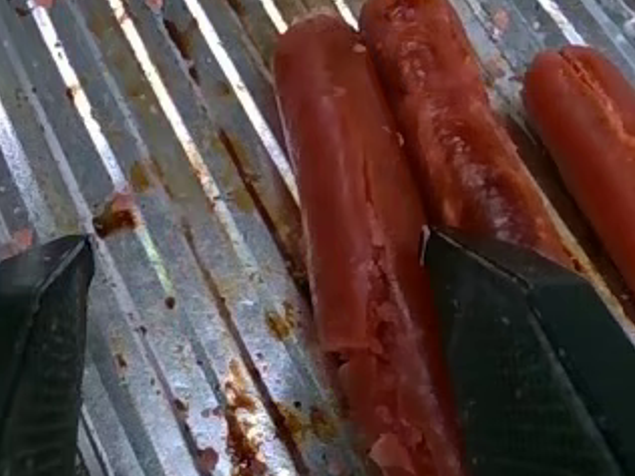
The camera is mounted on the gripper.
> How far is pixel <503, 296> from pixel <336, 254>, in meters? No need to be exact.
0.03 meters
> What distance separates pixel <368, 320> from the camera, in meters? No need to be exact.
0.11 meters
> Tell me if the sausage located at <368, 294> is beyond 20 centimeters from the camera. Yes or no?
no
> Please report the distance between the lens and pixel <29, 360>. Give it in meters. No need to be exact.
0.07 meters
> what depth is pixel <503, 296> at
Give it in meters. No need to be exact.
0.09 meters
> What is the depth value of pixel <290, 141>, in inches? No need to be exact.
5 inches
